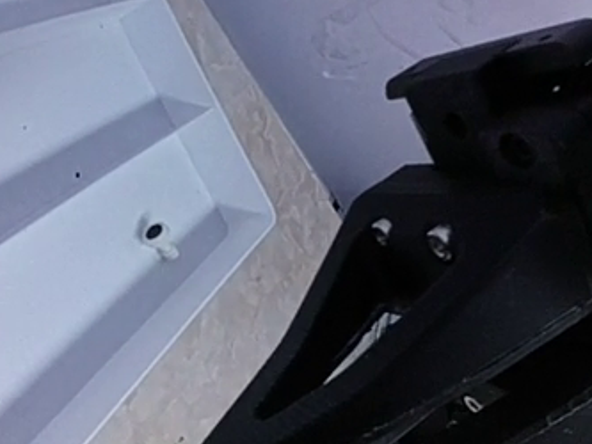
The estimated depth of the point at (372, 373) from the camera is 0.100 m.
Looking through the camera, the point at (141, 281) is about 0.329 m away.
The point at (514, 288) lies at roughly 0.098 m from the camera.
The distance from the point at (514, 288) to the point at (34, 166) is 0.253 m.
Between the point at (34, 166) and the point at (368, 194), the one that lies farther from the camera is the point at (34, 166).
